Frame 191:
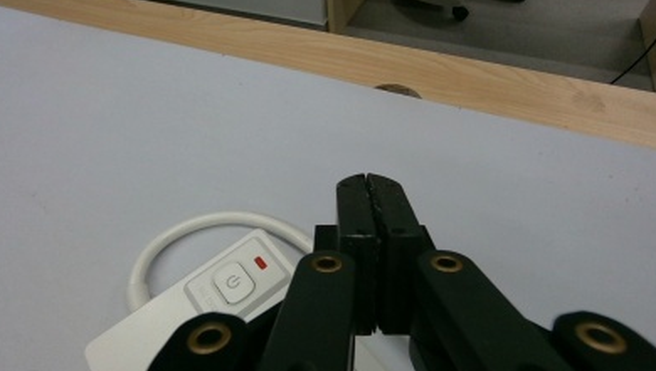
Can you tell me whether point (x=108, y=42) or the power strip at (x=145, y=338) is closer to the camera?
the power strip at (x=145, y=338)
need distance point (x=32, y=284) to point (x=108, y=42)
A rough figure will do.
~0.24 m
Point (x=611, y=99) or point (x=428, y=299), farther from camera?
point (x=611, y=99)
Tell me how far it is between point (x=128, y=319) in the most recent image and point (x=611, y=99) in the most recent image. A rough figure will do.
~0.36 m
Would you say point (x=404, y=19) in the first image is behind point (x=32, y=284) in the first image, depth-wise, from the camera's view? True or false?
true
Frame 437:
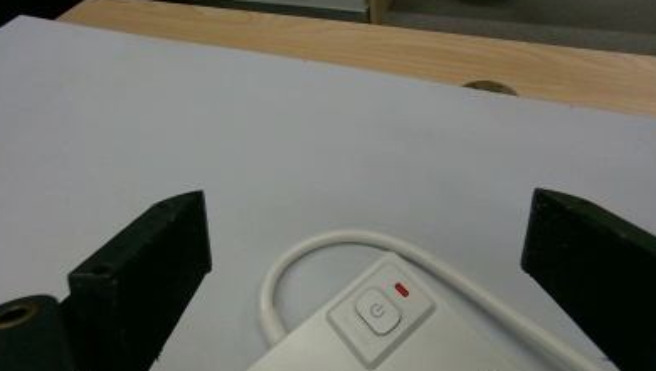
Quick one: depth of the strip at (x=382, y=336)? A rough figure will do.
~0.15 m
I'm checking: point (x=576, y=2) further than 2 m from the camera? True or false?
false
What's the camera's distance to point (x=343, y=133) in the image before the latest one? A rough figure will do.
~0.25 m
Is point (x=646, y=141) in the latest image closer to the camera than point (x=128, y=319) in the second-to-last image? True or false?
false
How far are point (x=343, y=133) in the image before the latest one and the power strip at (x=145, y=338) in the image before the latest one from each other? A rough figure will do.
~0.16 m
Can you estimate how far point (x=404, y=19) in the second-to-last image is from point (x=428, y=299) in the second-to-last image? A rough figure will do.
~1.71 m
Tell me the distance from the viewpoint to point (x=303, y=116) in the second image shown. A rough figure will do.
~0.27 m
